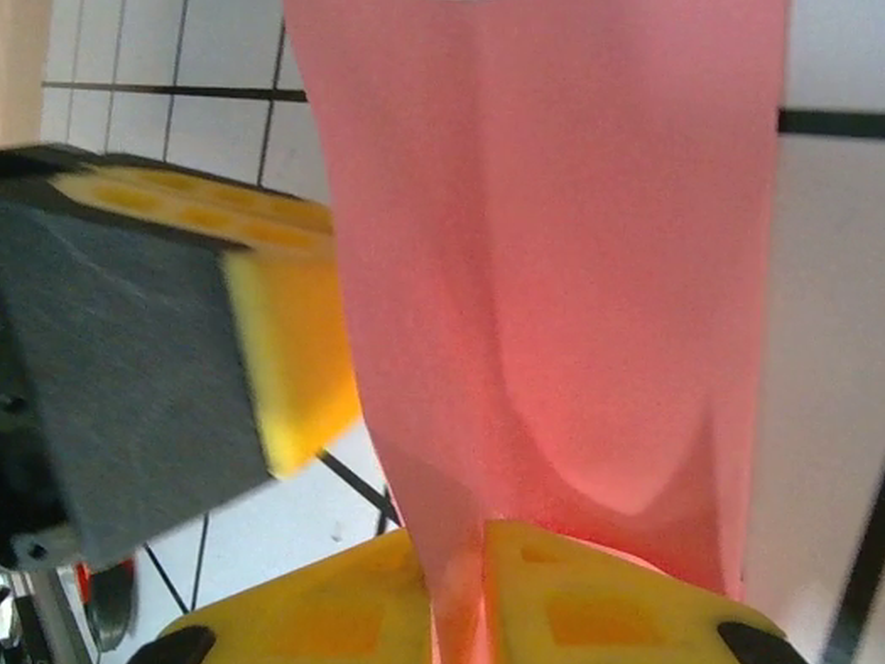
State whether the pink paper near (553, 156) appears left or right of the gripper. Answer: Right
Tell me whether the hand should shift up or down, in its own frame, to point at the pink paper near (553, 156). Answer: Up
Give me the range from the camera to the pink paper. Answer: Roughly 0.125 metres
